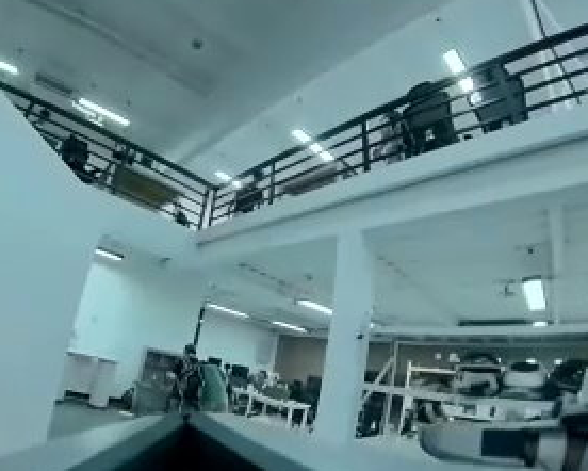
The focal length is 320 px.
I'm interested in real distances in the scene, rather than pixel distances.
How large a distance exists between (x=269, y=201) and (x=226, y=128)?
2.02 meters

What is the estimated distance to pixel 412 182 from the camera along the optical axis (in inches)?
100.67

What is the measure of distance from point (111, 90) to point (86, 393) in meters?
5.78

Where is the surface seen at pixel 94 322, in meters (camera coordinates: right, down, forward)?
(-2.743, 1.269, 3.822)

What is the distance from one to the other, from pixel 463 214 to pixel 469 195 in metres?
0.15

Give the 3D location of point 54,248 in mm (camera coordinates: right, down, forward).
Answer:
(-1534, 73, 1688)

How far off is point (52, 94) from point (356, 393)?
729.4 cm

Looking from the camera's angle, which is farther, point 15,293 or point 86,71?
point 86,71

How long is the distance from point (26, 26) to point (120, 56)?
6.177ft

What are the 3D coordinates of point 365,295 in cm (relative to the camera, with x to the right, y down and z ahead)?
(55.6, 44.9, 256.0)

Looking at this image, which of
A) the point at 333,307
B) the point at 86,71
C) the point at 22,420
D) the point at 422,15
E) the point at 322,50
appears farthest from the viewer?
the point at 86,71

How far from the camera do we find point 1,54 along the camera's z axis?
163.91 inches

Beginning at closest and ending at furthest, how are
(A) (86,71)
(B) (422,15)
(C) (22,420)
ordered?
1. (C) (22,420)
2. (B) (422,15)
3. (A) (86,71)

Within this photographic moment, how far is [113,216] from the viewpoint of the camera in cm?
346.8

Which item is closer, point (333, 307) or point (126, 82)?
point (333, 307)

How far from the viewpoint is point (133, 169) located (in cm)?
369.9

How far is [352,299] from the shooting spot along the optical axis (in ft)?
8.39

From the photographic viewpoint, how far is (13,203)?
1.50m

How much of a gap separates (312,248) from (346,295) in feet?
2.65

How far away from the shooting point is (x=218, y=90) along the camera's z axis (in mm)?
5663

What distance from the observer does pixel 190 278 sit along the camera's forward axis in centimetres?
528.5

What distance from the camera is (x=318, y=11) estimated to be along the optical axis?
4.18 metres

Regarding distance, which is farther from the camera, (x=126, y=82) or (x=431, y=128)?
(x=126, y=82)
